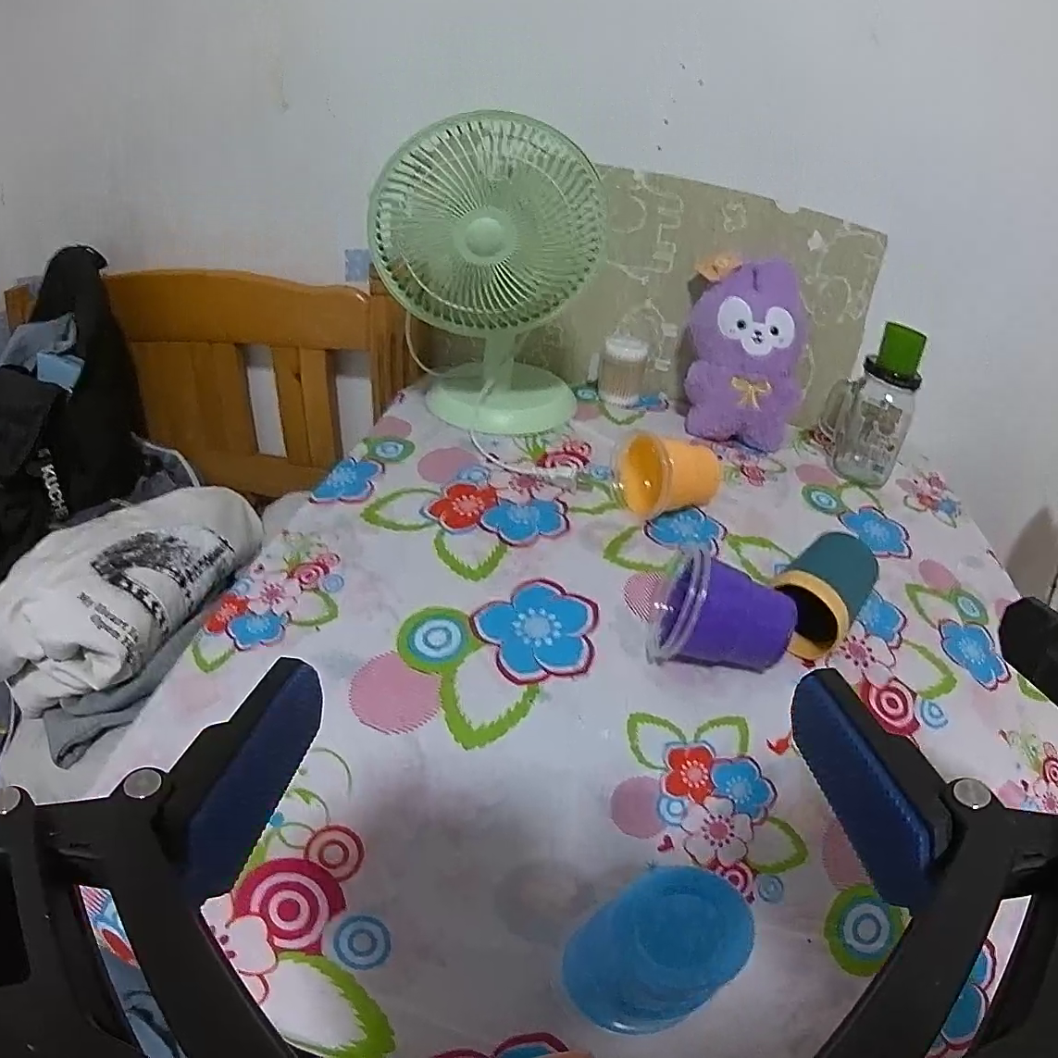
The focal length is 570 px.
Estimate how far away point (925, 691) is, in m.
0.340
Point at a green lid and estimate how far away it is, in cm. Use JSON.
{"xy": [904, 345], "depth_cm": 51.1}
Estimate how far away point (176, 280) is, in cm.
66.9
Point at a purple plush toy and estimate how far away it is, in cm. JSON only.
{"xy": [750, 324], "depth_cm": 58.8}
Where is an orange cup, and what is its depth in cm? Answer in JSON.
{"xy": [663, 475], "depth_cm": 45.7}
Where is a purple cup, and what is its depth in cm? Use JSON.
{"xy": [714, 616], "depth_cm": 32.1}
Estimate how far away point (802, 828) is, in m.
0.256
